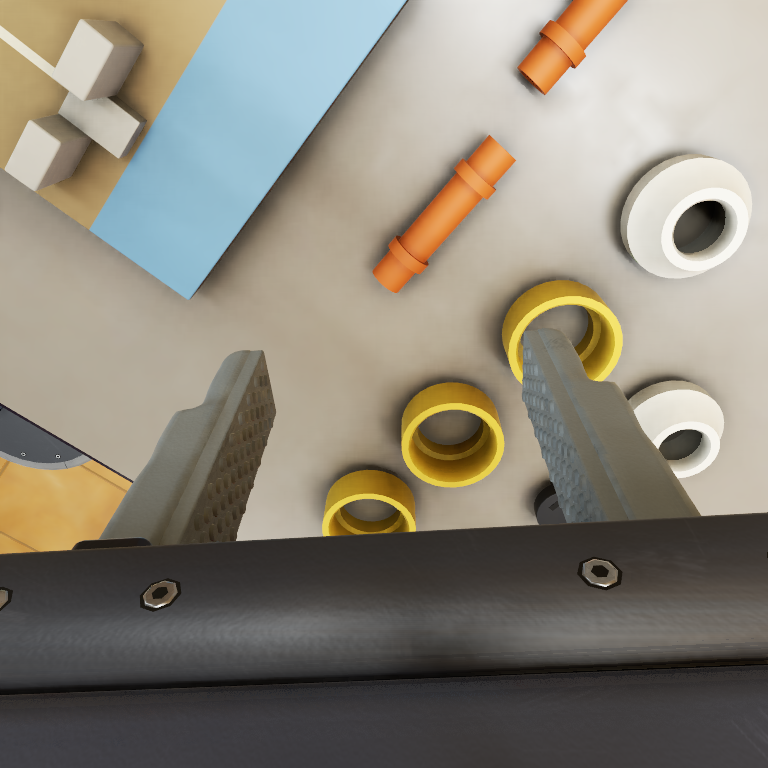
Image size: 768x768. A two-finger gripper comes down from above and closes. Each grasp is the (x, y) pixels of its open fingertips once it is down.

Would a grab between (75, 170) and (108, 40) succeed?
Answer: No

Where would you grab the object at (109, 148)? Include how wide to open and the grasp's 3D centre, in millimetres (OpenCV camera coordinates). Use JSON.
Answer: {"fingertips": [[39, 68], [158, 162]], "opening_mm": 49, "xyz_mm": [-104, -98, 225]}

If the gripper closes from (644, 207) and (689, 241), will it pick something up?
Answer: No

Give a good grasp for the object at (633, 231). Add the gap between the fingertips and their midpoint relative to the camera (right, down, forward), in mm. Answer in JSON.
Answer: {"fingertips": [[627, 275], [731, 145]], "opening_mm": 63, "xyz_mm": [125, -72, 261]}

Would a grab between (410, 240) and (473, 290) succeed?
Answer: No

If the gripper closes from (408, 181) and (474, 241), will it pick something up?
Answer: Yes

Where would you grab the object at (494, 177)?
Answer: [[406, 185], [470, 242]]

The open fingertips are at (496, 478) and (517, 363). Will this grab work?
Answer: No

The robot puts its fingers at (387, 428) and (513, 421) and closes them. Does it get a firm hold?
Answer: Yes

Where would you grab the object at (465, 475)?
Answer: [[381, 432], [520, 415]]

